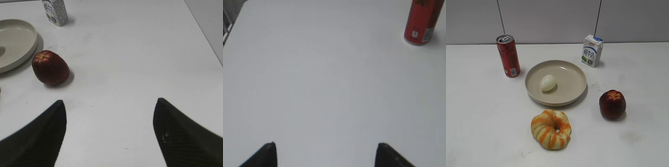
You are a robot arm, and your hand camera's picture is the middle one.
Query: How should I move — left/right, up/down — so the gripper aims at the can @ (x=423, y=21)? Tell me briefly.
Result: 191 mm right and 60 mm up in the gripper frame.
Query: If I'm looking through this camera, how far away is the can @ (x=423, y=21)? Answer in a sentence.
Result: It's roughly 423 mm from the lens.
